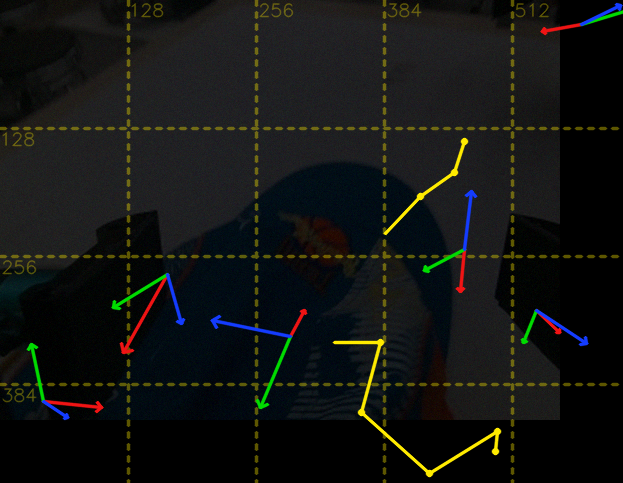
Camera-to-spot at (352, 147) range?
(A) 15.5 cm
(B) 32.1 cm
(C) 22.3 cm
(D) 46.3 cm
B
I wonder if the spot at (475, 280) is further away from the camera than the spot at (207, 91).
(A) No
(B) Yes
A
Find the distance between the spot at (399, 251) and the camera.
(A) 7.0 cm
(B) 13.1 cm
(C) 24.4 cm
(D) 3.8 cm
C
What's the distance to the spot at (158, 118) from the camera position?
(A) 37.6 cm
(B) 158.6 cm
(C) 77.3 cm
A
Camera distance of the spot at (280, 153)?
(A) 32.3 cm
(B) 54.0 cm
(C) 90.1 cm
A
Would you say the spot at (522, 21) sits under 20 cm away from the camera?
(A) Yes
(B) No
B
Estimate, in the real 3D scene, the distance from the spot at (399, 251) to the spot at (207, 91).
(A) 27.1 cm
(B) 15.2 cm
A
